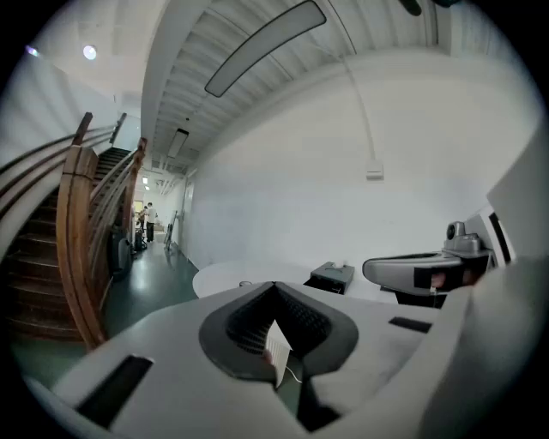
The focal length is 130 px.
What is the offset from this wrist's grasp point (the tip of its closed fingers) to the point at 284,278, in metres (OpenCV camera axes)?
(0.041, 0.236, 0.489)

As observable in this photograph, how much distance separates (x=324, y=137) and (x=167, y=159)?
12.543 ft

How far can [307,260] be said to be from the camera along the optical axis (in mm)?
772

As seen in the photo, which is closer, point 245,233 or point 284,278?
point 284,278

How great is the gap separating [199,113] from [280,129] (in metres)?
1.586

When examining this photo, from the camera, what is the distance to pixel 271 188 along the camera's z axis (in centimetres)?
103.7

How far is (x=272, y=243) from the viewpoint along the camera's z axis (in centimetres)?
97.0

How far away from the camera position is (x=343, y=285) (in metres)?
0.418

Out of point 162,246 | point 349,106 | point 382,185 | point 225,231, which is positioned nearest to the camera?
point 382,185

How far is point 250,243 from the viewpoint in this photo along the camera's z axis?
44.67 inches

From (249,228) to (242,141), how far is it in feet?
3.607

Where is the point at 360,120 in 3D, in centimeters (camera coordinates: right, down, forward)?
(54.4, -62.2, 60.9)

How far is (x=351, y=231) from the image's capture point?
0.628 m

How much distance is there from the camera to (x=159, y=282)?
146.9 cm

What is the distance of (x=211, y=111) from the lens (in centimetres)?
153.3

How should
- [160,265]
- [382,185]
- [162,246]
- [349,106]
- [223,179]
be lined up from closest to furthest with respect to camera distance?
1. [382,185]
2. [349,106]
3. [223,179]
4. [160,265]
5. [162,246]

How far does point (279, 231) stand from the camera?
0.938m

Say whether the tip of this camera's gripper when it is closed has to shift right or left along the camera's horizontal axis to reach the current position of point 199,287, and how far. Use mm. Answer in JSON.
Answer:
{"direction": "left", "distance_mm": 284}

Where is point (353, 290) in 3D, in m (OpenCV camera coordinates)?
(0.350, 0.314, 0.477)

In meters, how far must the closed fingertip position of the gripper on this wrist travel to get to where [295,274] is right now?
0.603

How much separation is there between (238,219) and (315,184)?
834mm

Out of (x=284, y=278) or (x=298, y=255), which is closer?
(x=284, y=278)

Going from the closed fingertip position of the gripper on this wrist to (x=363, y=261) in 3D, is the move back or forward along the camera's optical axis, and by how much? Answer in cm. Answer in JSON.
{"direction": "forward", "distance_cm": 45.8}

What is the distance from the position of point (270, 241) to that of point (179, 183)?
164.09 inches

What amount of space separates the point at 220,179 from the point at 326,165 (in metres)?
1.450

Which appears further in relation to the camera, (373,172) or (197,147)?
(197,147)

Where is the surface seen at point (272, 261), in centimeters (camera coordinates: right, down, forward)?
(-1.4, 31.8, 95.0)
